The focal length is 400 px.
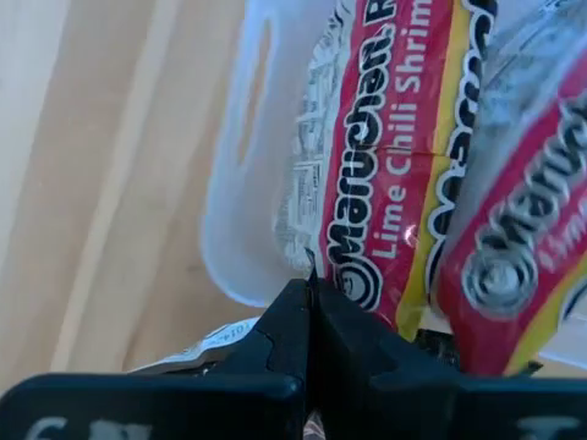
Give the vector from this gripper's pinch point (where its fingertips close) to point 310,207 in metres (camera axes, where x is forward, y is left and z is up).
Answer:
(0.005, -0.002, 0.024)

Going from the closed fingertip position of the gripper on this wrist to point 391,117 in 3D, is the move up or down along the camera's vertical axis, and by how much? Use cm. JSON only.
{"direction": "up", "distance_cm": 4.5}

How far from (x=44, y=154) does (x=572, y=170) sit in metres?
0.236

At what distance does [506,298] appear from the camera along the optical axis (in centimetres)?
9.9

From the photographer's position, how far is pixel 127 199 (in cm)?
20.9

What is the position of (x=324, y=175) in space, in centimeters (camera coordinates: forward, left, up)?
(11.1, -0.8, 1.2)

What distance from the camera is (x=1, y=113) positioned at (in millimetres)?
212

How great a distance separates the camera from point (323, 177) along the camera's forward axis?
0.363ft

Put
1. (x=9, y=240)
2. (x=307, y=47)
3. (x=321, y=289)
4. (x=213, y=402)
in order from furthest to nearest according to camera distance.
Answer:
(x=9, y=240)
(x=307, y=47)
(x=321, y=289)
(x=213, y=402)

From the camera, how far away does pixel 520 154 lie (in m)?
0.100

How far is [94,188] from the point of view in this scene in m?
0.210

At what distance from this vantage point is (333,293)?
0.094m

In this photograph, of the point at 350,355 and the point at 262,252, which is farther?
the point at 262,252

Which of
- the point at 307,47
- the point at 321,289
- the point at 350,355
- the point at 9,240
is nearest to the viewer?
the point at 350,355

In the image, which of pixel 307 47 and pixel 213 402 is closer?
pixel 213 402

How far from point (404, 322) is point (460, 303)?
0.015 m

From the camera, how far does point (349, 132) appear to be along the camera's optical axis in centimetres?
10.5

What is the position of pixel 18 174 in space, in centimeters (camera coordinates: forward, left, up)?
(21.3, 15.6, 2.6)

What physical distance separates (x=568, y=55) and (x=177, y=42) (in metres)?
0.170

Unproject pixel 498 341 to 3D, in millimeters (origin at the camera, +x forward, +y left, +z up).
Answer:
(99, -50, -30)

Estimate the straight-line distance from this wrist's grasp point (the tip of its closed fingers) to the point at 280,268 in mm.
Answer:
95

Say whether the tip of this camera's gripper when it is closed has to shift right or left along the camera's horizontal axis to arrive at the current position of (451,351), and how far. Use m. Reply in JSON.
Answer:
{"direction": "right", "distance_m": 0.038}

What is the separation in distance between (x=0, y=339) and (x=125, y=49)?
0.599 ft

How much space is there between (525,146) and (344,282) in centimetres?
5.5

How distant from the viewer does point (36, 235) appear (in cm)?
21.5

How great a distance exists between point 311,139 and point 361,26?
0.109 ft
